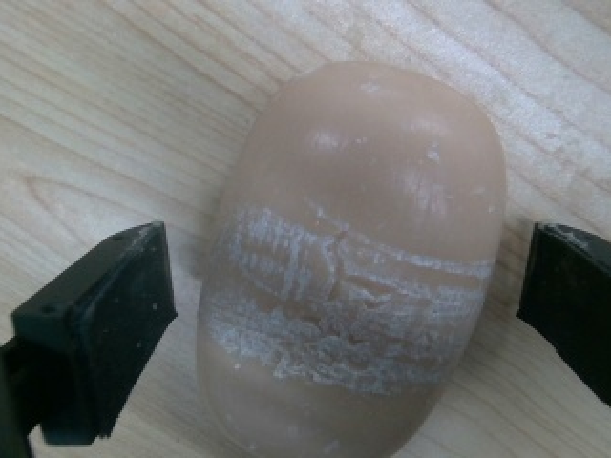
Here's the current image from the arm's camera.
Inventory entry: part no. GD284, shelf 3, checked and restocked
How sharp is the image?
A bit soft and grainy
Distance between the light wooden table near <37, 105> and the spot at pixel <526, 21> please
11.3 centimetres
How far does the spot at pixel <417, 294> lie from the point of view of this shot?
6.9 centimetres
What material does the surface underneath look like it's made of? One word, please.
Wood
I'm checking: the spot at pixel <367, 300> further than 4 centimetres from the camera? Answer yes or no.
Yes
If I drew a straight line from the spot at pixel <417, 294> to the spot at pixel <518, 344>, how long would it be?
5.1 centimetres
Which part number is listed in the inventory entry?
The part number listed is GD284.
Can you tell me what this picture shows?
A smooth, rounded, pinkish-tan object with a rough, cracked whitish band across it lies on a light wood-grain surface, with dark gripper fingers on either side.
